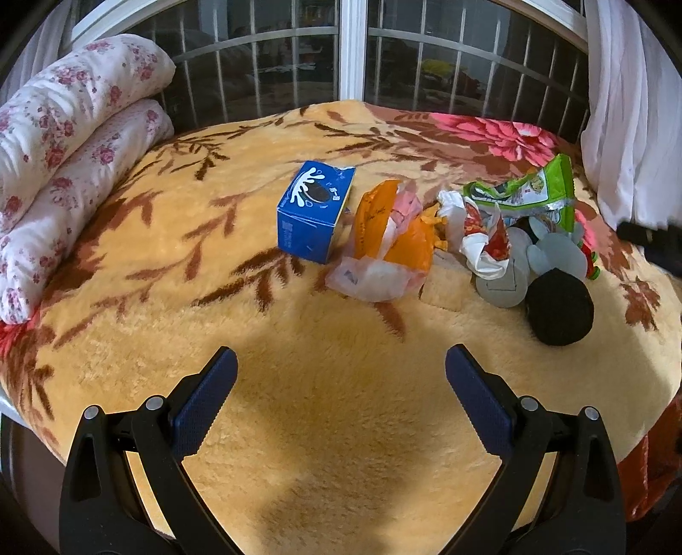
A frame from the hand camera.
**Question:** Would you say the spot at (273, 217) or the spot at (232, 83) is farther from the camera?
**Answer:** The spot at (232, 83), by depth.

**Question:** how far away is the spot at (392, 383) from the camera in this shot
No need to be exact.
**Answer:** 14 cm.

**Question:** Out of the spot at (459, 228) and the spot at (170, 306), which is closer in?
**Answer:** The spot at (170, 306) sits closer.

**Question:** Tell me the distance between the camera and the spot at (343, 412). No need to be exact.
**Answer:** That's 13 cm.

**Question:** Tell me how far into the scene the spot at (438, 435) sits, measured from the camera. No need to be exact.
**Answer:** Around 12 cm.

